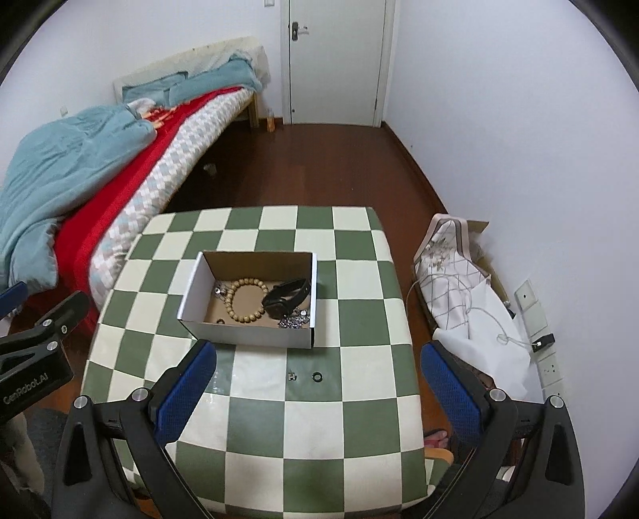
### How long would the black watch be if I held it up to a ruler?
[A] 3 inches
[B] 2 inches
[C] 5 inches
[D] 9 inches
A

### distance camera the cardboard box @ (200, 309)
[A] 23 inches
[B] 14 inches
B

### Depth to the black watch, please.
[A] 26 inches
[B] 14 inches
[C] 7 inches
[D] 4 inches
B

